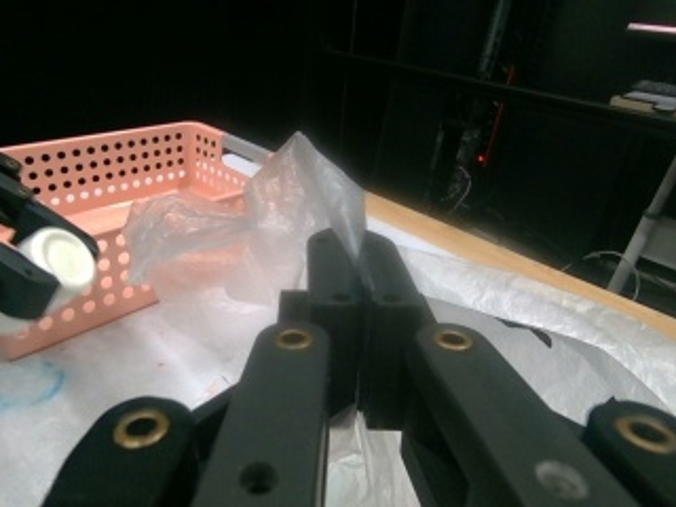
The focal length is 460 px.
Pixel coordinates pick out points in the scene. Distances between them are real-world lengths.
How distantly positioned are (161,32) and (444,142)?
1.140 meters

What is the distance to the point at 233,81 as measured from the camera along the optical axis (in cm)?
136.9

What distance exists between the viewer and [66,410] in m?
0.267

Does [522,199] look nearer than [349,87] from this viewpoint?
No

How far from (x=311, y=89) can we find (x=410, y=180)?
517 mm

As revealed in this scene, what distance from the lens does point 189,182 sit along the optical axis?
1.837ft

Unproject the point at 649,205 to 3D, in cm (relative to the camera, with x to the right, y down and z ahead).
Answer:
(93.8, -14.3, 143.7)

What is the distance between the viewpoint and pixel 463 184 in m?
1.954

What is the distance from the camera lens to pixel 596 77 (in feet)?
5.473

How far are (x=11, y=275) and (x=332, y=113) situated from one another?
1.413 meters

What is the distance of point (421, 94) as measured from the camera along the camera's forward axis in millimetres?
1615

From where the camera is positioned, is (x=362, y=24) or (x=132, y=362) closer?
(x=132, y=362)

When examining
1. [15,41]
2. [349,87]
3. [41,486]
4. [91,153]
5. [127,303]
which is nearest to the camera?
[41,486]

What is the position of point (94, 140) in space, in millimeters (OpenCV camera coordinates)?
(-254, -118, 462)

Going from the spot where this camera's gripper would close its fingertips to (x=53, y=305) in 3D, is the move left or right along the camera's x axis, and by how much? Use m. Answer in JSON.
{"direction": "left", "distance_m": 0.121}

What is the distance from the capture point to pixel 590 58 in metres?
1.665

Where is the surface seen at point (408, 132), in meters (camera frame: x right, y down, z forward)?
(0.254, -0.441, 1.687)

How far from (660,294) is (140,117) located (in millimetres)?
1671

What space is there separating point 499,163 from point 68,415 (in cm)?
190.6

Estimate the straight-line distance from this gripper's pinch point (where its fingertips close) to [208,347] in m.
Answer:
0.244

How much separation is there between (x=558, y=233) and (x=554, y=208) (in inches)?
3.73

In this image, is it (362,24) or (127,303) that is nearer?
(127,303)

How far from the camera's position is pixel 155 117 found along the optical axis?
47.99 inches

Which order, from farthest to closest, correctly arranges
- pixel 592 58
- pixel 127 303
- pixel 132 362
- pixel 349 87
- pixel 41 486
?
pixel 592 58, pixel 349 87, pixel 127 303, pixel 132 362, pixel 41 486

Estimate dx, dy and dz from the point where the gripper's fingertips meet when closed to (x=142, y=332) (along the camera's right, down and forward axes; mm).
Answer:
(-148, 53, 221)

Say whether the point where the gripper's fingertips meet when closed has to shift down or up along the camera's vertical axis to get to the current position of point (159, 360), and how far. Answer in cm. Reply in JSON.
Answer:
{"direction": "down", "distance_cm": 6.8}

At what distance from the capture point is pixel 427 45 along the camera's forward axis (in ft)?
5.323
